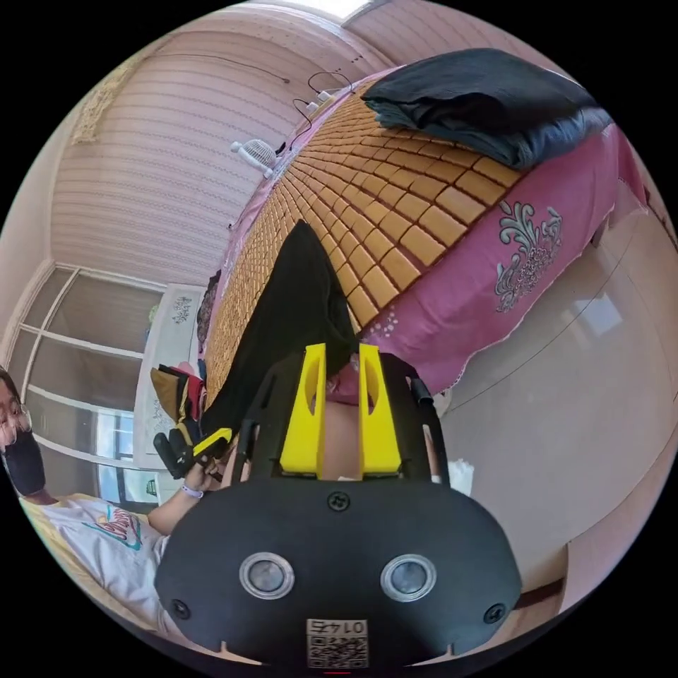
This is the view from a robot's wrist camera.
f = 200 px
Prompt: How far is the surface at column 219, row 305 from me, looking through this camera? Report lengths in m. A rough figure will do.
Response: 1.06 meters

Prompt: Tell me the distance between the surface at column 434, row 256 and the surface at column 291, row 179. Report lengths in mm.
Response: 649 millimeters

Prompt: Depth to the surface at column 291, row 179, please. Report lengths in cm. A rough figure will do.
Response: 51 centimeters

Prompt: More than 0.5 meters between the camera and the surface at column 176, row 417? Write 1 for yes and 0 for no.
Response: 1

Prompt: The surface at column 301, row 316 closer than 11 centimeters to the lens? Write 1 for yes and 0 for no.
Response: 0

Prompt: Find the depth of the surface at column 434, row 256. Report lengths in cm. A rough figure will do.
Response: 14 centimeters

